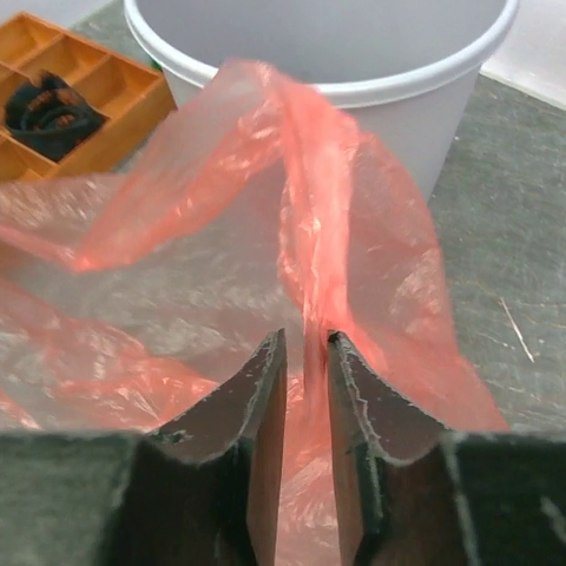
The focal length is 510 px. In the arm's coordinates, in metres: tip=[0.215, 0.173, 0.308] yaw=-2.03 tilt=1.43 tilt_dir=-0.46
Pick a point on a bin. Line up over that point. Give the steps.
Bin: pixel (402, 106)
Going straight down, the gripper lands at: (315, 498)
Offset right in the image ≈ 0.050 m
Offset up in the image ≈ 0.156 m
Image right, in the arm's axes = (cos(yaw), sin(yaw)) = (cos(-2.03), sin(-2.03)) = (-0.443, -0.896)
Image up, in the arm's axes = (-sin(yaw), cos(yaw)) = (0.896, -0.443)
Move = offset right × image right + offset up × image up = 0.050 × (-0.443, -0.896) + 0.156 × (0.896, -0.443) = (0.118, -0.114) m
Goal = tip + move = (0.215, 0.173) + (0.118, -0.114) = (0.333, 0.059) m
Distance to move = √(0.118² + (-0.114)²) = 0.164 m
Lined up before the move (within 0.02 m)? 0.164 ≥ 0.02, so no
